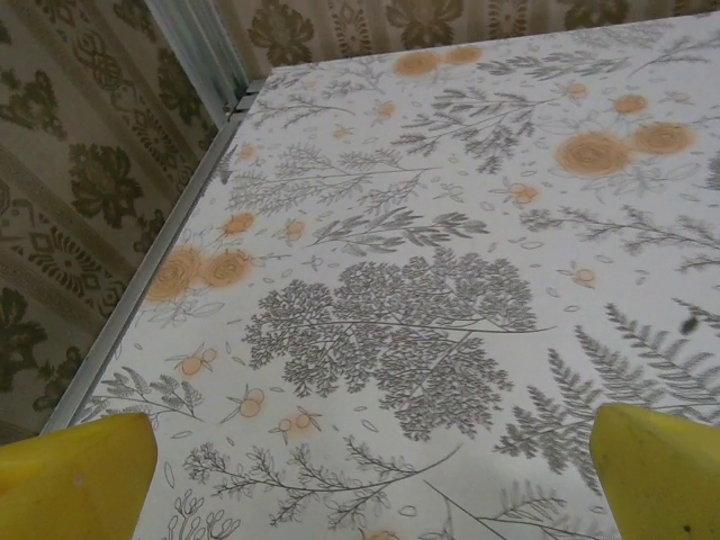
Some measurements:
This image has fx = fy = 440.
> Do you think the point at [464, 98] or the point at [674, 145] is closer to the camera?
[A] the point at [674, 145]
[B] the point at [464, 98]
[A]
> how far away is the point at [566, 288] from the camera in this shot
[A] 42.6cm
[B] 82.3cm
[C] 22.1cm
[C]
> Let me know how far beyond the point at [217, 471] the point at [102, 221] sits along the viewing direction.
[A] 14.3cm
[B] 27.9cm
[A]
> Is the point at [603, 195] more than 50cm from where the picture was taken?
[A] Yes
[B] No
[B]
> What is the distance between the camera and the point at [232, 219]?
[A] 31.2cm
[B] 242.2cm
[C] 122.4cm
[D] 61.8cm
[A]
